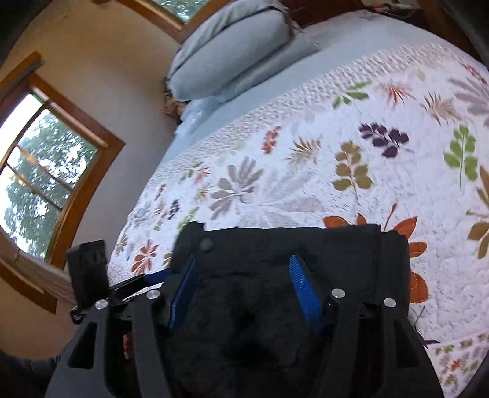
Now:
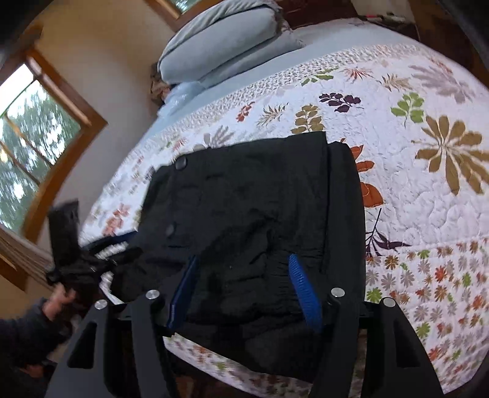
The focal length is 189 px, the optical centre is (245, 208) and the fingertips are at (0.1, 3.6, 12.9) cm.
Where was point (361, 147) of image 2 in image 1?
[414, 220]
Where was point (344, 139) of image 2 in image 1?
[396, 205]
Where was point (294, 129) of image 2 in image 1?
[336, 181]
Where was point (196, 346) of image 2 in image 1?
out of view
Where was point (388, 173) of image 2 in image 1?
[439, 261]
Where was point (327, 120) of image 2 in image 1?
[374, 171]
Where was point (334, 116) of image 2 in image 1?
[382, 165]
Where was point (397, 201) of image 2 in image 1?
[441, 298]
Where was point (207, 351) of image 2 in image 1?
out of view
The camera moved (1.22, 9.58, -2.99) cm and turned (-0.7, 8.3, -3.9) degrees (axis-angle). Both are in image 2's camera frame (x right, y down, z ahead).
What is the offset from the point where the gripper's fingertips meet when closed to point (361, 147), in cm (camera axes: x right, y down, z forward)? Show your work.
Same point in image 1: (414, 220)
Lens distortion: too large to triangulate
Depth: about 18.9 cm
Right of the camera: about 14.1 cm
Down from the camera: about -7.3 cm
Offset = (right, down, depth) - fingertips = (14.1, -7.3, 18.9) - (0.1, 3.6, 12.9) = (14.0, -10.9, 6.0) cm
Is that point where the fingertips would close? no
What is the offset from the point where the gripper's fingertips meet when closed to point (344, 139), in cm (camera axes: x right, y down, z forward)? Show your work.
Same point in image 1: (396, 205)
Lens distortion: too large to triangulate
Depth: about 21.0 cm
Right of the camera: about 13.1 cm
Down from the camera: about -9.0 cm
Offset = (right, down, depth) - fingertips = (13.1, -9.0, 21.0) - (0.1, 3.6, 12.9) = (13.0, -12.6, 8.1) cm
Is that point where the fingertips would close? no
